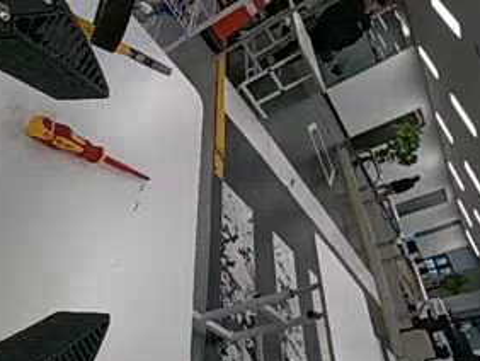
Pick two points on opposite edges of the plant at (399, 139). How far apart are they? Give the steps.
Actual size ≈ 85.2 cm
Edges: (396, 160), (402, 123)
Apparent size = √((402 − 396)² + (160 − 123)²) = 37 px
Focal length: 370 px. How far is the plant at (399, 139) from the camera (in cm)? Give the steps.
Depth = focal length × actual size / apparent size = 370 × 85.2 / 37 = 852.0 cm
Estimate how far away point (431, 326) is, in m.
7.338
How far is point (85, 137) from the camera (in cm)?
50.1
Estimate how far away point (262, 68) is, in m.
3.688
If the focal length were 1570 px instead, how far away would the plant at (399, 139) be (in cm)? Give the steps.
Depth = focal length × actual size / apparent size = 1570 × 85.2 / 37 = 3615.2 cm
